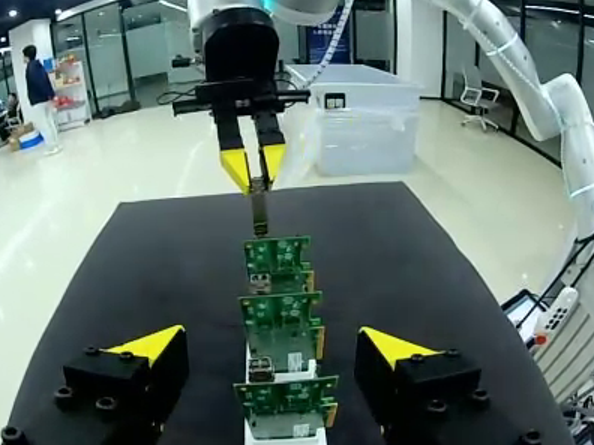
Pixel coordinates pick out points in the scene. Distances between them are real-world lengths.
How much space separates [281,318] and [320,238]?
316mm

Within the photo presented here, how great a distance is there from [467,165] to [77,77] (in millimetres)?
6228

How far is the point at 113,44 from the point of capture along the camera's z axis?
440.7cm

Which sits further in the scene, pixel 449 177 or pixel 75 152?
pixel 75 152

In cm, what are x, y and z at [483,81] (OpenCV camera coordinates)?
(317.3, -232.7, 424.6)

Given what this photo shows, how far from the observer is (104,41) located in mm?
4331

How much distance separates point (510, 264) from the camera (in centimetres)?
162.3

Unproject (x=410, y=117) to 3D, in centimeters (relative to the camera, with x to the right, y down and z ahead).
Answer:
(92.4, -84.1, 234.4)

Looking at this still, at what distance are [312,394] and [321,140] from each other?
2.248 m

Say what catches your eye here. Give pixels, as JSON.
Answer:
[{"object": "module", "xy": [260, 212]}]

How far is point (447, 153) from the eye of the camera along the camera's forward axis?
10.327 feet

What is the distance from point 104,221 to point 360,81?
2275 mm

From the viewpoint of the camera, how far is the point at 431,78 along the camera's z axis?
4.872 meters

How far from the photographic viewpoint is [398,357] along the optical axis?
0.274 feet

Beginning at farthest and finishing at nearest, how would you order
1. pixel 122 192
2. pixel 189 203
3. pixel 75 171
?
pixel 75 171 → pixel 122 192 → pixel 189 203

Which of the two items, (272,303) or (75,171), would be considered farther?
(75,171)

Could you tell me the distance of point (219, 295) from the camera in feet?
1.453

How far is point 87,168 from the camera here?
9.892ft
